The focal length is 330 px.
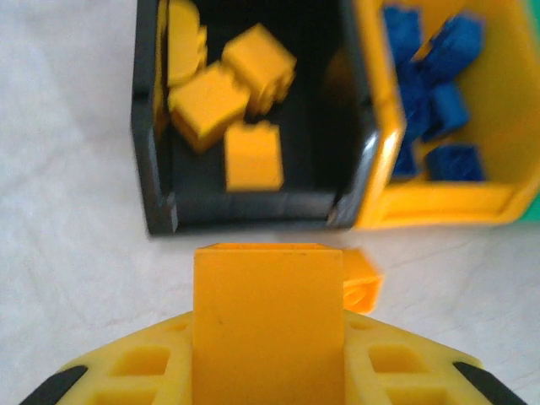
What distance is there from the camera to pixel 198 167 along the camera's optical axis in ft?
0.734

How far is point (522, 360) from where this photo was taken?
22.8cm

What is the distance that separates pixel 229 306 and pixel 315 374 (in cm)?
2.2

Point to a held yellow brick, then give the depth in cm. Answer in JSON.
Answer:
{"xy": [267, 286], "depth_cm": 6.9}

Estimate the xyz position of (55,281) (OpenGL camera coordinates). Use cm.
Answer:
(-12.2, -4.5, -19.1)

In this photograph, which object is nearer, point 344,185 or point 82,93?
point 344,185

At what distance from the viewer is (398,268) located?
231mm

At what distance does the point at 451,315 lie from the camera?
0.749ft

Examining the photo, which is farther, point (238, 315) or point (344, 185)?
point (344, 185)

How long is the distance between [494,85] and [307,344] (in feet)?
0.806

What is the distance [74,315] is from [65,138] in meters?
0.113

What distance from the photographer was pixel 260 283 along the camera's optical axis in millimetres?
69

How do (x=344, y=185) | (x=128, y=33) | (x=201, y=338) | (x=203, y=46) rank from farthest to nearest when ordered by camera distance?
(x=128, y=33) > (x=203, y=46) > (x=344, y=185) > (x=201, y=338)

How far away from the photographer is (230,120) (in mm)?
213

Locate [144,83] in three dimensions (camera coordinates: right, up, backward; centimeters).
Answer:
(-5.5, 5.4, -15.0)

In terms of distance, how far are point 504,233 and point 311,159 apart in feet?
0.534

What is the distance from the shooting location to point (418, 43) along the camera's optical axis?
240mm

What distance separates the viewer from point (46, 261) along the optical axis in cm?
19.3
